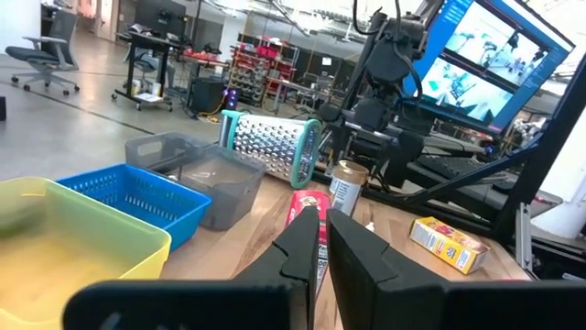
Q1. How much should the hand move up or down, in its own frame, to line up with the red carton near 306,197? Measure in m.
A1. Down by 0.087 m.

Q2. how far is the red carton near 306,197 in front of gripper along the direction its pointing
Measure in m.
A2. Approx. 0.200 m.

